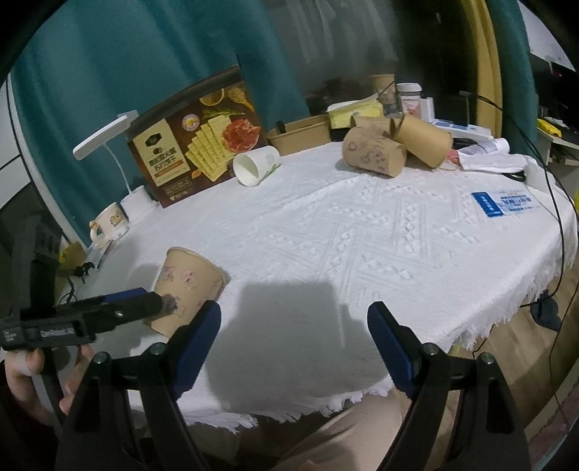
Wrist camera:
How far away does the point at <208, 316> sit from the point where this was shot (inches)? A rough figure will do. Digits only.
4

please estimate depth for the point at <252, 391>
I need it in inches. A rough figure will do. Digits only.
6

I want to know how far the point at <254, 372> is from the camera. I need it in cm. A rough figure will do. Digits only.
16

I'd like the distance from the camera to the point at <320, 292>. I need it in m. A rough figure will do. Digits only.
0.20

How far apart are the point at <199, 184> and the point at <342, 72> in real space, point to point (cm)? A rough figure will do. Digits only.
74

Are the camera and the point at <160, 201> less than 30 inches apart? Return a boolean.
True

